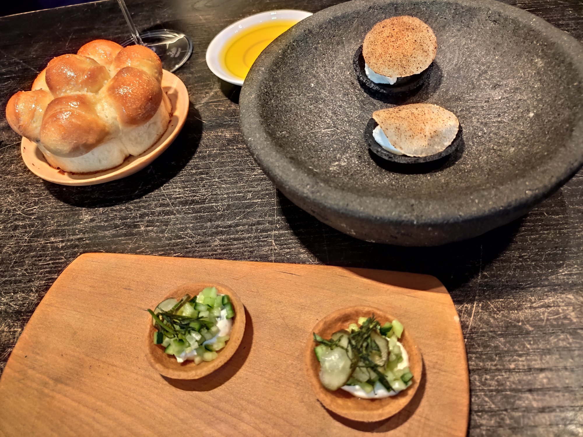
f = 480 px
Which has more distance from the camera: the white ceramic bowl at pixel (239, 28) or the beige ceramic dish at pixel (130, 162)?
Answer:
The white ceramic bowl.
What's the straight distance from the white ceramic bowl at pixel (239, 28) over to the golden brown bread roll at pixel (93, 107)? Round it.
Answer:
17 centimeters.
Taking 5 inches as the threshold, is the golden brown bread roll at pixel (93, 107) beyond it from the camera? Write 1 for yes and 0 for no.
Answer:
1
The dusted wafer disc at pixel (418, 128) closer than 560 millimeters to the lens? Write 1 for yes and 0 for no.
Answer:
1
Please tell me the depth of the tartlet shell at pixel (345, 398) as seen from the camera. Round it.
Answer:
22 centimeters.
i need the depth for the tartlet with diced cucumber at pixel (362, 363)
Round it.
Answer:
22 centimeters.
